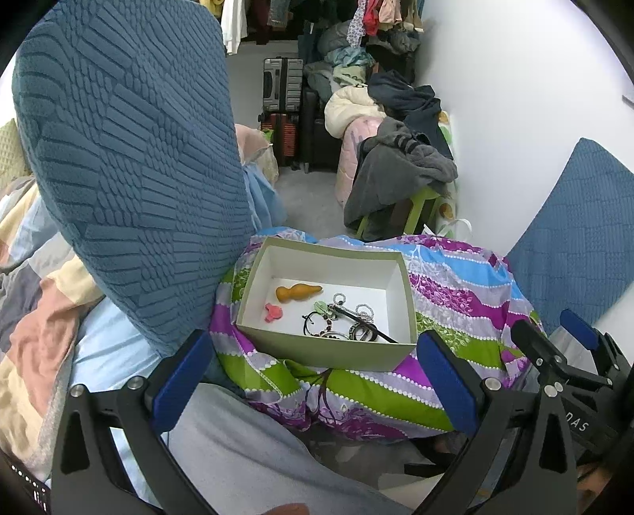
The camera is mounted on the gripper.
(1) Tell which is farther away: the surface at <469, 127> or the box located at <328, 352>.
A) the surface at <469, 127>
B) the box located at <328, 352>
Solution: A
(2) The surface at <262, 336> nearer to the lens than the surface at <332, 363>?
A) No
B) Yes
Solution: B
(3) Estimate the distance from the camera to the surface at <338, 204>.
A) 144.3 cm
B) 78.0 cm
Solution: A
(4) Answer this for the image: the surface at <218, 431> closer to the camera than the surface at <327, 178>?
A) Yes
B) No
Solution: A
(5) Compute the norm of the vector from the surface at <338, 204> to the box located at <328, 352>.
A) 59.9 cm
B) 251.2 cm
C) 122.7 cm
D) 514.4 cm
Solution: C
